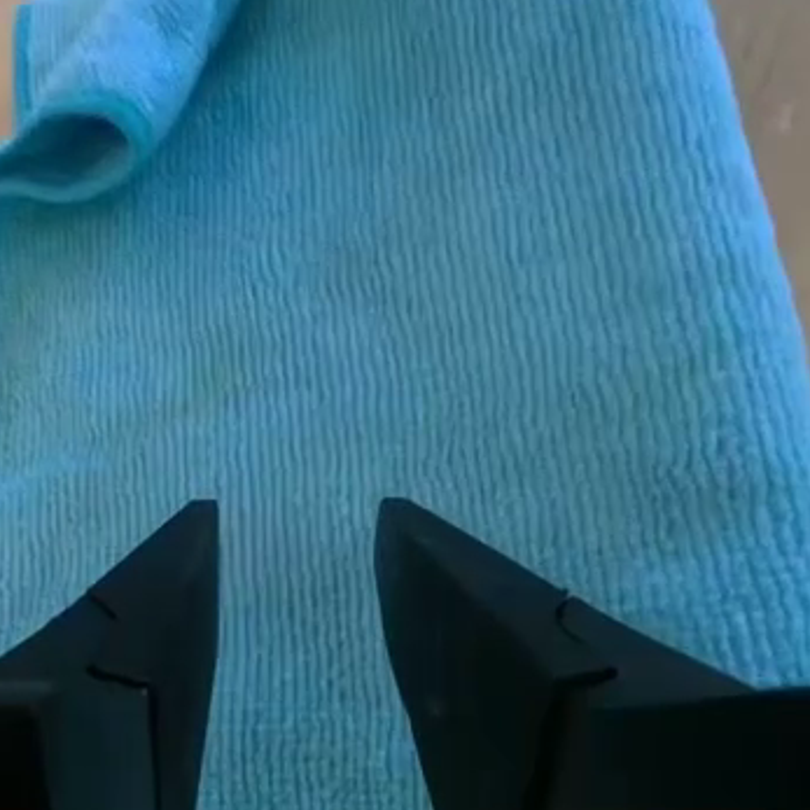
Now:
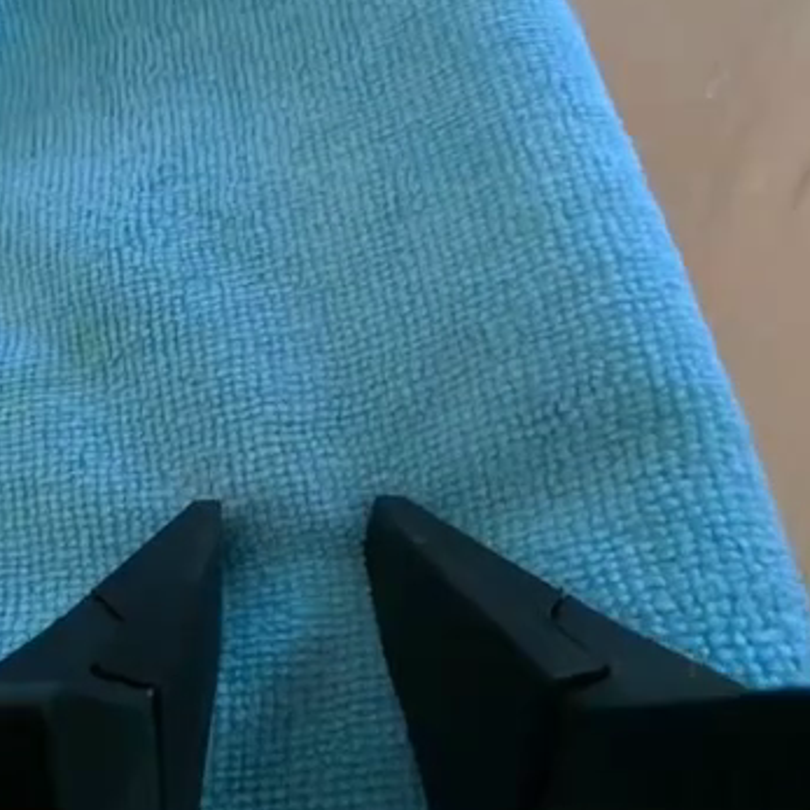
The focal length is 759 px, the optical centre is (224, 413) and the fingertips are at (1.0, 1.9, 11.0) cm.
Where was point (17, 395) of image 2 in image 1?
[160, 419]
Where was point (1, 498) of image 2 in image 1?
[148, 514]
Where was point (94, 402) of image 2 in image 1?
[227, 430]
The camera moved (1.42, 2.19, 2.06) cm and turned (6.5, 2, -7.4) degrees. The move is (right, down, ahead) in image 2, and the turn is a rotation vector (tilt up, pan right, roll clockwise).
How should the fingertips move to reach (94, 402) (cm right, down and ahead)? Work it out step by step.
Same point in image 1: (227, 430)
Lens distortion: small
Corrected for the turn = (227, 430) rotated by (-6.5, -2, 7.4) degrees = (193, 515)
Parallax in y = 515 − 402 = 113 px
Pixels from centre = 515 − 413 = 102 px
Depth = (focal length × move down − pixels from centre × move ahead) ÷ parallax = (759 × 2.19 − 102 × 2.06) ÷ 113 = (1662.21 − 210.12) ÷ 113 = 1452.09 ÷ 113 = 12.9 cm
Right of the camera = (x − centre x) × depth ÷ focal length = (94 − 224) × 12.9 ÷ 759 = -2.2 cm
Down from the camera = (y − centre y) × depth ÷ focal length = (402 − 413) × 12.9 ÷ 759 = -0.2 cm
From the fingertips = (right, down, depth) − fingertips = (-2.2, -0.2, 12.9) − (1.0, 1.9, 11.0) = (-3.2, -2.1, 1.9) cm
Between the fingers? no
